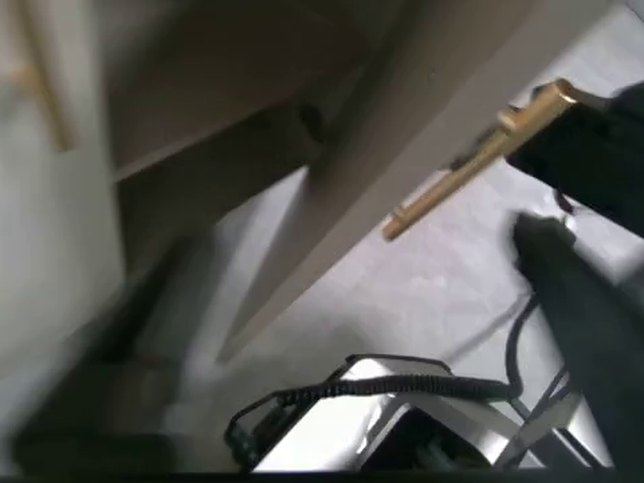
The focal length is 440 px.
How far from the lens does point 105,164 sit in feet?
1.12

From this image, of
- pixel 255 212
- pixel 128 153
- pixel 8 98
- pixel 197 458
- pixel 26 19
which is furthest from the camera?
pixel 255 212

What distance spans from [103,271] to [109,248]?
5.7cm

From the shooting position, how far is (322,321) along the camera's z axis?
0.87m

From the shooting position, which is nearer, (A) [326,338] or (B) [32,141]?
(B) [32,141]

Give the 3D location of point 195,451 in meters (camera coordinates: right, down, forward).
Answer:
(-0.207, 0.343, 0.709)

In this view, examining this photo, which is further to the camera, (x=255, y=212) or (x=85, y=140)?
(x=255, y=212)

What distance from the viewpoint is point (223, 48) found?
1.610 feet

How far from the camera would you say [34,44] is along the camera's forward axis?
0.621ft

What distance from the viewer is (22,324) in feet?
1.56

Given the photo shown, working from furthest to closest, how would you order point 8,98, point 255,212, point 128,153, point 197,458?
point 255,212 > point 197,458 > point 128,153 > point 8,98

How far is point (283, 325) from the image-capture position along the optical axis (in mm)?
840

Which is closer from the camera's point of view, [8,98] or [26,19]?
[26,19]

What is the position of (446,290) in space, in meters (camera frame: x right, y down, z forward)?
(0.290, 0.114, 1.012)

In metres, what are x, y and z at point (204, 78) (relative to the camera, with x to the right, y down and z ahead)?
(-0.125, -0.173, 0.468)

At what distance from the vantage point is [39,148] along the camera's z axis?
0.27 m

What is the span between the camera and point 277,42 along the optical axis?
52.2 centimetres

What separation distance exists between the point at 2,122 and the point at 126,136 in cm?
18.2

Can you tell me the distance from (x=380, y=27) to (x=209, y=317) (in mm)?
550

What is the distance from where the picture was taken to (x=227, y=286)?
82.7 cm

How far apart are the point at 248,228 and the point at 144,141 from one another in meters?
0.47

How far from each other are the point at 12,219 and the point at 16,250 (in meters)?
0.05

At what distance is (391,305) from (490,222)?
1.344ft
